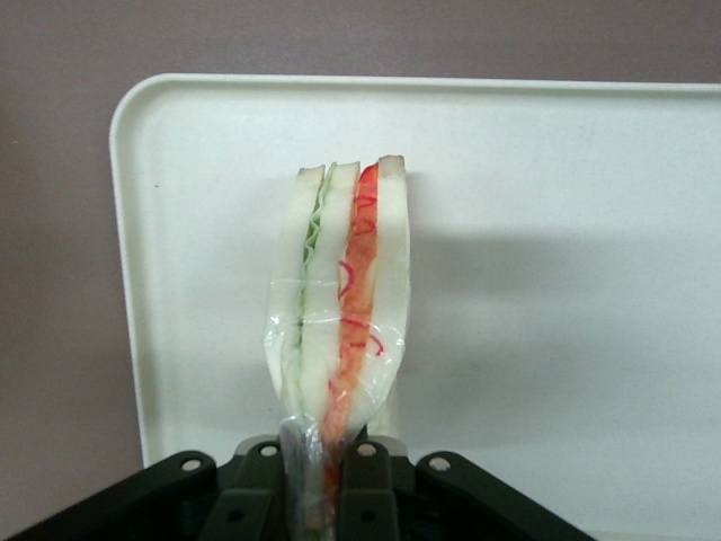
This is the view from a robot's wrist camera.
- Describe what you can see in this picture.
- A black gripper is holding a plastic-wrapped sandwich with green and orange-red fillings over a white tray on a brownish-grey surface.
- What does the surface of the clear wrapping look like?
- It is shiny and transparent, with some creases in it.
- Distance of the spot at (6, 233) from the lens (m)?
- ~0.238m
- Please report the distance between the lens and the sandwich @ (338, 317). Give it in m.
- ~0.146m
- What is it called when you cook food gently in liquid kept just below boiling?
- Simmering
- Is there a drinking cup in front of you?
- No, I don't see a drinking cup in front of me.
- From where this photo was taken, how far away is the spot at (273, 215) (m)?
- ~0.225m
